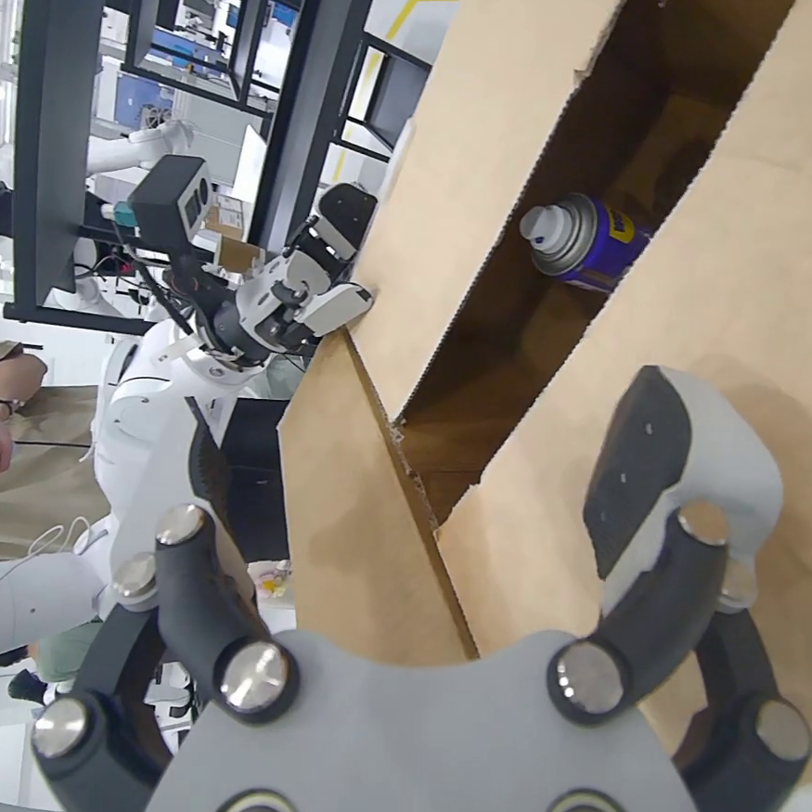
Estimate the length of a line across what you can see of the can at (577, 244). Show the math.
Real size ≈ 4.4 cm
Edges: (560, 281), (599, 201)
Size in pixels = √((599 − 560)² + (281 − 201)²) = 89 px
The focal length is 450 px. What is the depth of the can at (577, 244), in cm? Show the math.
Distance = focal length × real size ÷ size in pixels = 450 × 4.4 ÷ 89 = 22.2 cm
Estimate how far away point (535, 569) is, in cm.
15.0
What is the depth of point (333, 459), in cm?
26.9
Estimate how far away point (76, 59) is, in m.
0.530
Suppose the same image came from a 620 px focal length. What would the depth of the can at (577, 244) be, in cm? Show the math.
Distance = focal length × real size ÷ size in pixels = 620 × 4.4 ÷ 89 = 30.7 cm
